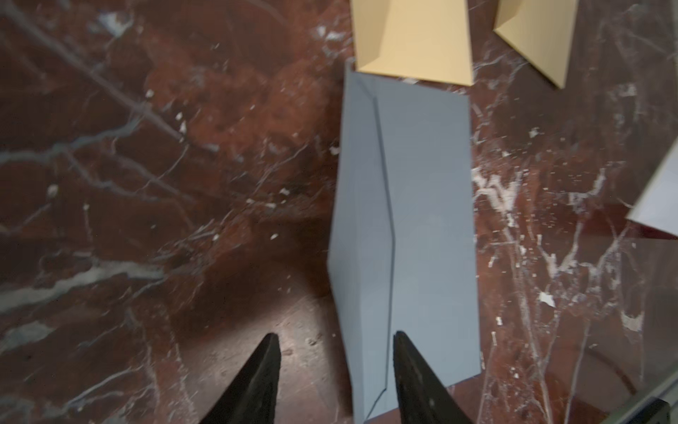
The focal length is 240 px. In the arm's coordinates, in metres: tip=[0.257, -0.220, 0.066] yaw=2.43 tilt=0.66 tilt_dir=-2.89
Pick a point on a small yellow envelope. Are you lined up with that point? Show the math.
Small yellow envelope: at (410, 37)
Spot straight below the gripper: (301, 304)
Error right in the picture ≈ 0.083 m
Error up in the picture ≈ 0.178 m
Picture right, in the arm's axes = (cos(yaw), sin(yaw)) = (cos(2.43), sin(2.43)) = (-0.757, 0.653)
Picture up, in the arm's axes = (-sin(yaw), cos(yaw)) = (-0.653, -0.757)
Move = error right × picture right + error up × picture up = 0.083 × (-0.757, 0.653) + 0.178 × (-0.653, -0.757) = (-0.179, -0.081) m
Goal = tip + move = (0.257, -0.220) + (-0.179, -0.081) = (0.078, -0.301) m
Length of the move = √((-0.179)² + (-0.081)²) = 0.196 m
Lined up (within 0.02 m)? 0.196 ≥ 0.02, so no
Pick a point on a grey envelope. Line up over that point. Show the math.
Grey envelope: at (401, 259)
Spot straight below the gripper: (301, 304)
Error right in the picture ≈ 0.075 m
Error up in the picture ≈ 0.021 m
Picture right, in the arm's axes = (cos(yaw), sin(yaw)) = (cos(2.43), sin(2.43)) = (-0.757, 0.653)
Picture up, in the arm's axes = (-sin(yaw), cos(yaw)) = (-0.653, -0.757)
Move = error right × picture right + error up × picture up = 0.075 × (-0.757, 0.653) + 0.021 × (-0.653, -0.757) = (-0.070, 0.033) m
Goal = tip + move = (0.257, -0.220) + (-0.070, 0.033) = (0.187, -0.187) m
Length of the move = √((-0.070)² + 0.033²) = 0.077 m
Lined up already (within 0.02 m)? 0.077 ≥ 0.02, so no
